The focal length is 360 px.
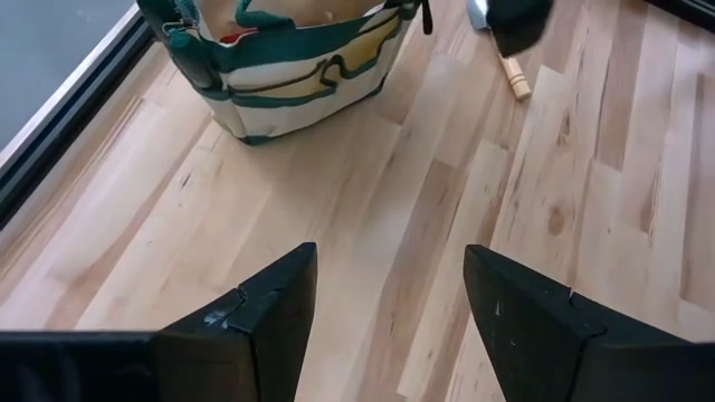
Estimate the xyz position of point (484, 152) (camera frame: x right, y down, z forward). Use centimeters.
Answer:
(14.1, -5.9, 41.1)

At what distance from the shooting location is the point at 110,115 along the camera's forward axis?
348mm

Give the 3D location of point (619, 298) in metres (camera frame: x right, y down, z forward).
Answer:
(0.278, 0.101, 0.384)

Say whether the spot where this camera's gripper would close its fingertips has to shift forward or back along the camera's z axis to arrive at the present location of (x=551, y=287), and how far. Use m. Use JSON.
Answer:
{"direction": "back", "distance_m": 0.034}

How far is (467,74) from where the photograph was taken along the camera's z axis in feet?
1.448

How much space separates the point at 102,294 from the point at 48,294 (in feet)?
0.131

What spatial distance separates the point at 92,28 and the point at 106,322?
1454 mm

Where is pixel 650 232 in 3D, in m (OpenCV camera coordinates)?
(0.339, 0.033, 0.417)

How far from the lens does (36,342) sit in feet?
0.114

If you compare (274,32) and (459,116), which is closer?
(274,32)

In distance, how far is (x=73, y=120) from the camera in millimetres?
325

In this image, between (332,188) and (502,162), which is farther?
(502,162)

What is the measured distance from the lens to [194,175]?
34.5 cm

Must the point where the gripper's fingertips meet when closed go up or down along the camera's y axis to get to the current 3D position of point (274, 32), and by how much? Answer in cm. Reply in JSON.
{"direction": "up", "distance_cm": 13.3}

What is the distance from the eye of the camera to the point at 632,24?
526mm

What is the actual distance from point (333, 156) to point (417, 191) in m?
0.095

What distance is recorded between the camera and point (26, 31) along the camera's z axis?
1244 millimetres

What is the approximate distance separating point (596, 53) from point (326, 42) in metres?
0.434

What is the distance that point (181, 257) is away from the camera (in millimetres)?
321

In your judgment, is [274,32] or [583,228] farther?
[583,228]

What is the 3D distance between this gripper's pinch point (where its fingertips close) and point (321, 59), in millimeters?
199

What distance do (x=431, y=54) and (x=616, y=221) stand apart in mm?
292

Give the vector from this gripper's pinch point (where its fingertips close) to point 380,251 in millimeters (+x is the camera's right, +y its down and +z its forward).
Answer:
(10, 27, 245)

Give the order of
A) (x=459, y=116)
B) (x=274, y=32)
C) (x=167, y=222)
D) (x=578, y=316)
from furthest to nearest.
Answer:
(x=459, y=116) → (x=167, y=222) → (x=274, y=32) → (x=578, y=316)

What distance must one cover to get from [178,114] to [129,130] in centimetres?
4.7

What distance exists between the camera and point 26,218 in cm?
30.8

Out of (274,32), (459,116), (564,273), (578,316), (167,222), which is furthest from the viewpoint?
(459,116)
